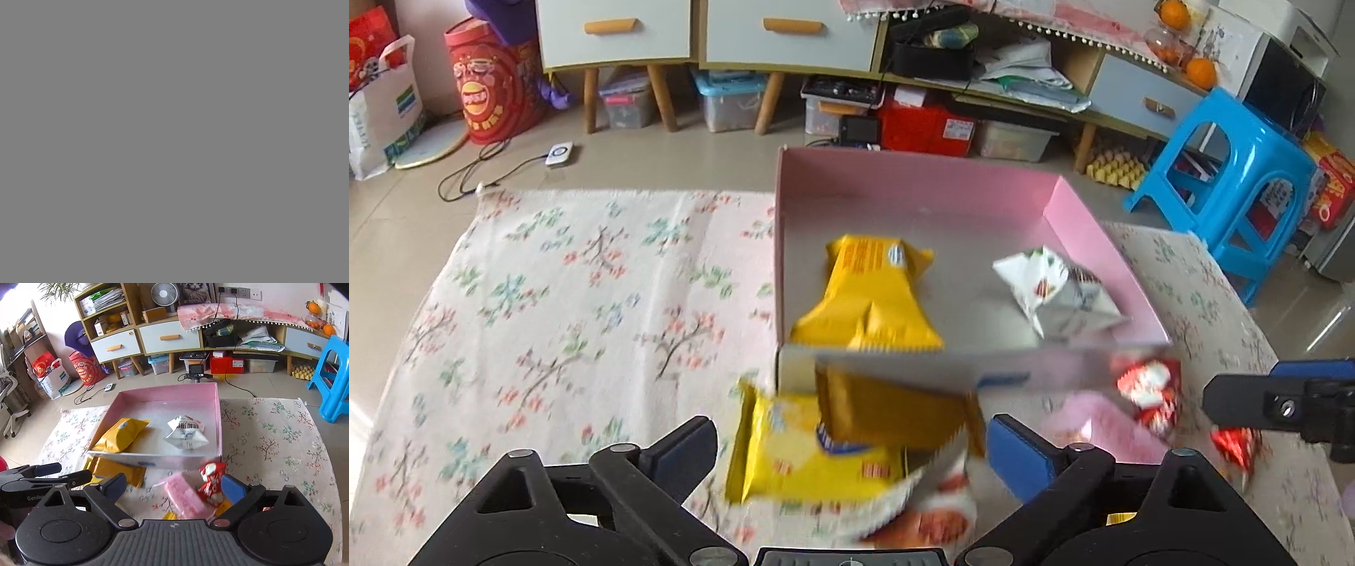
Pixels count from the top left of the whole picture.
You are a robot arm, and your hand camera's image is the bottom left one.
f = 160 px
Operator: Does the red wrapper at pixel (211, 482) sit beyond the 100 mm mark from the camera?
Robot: yes
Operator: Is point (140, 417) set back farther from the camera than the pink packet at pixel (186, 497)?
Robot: yes
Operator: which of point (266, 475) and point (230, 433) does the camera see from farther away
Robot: point (230, 433)
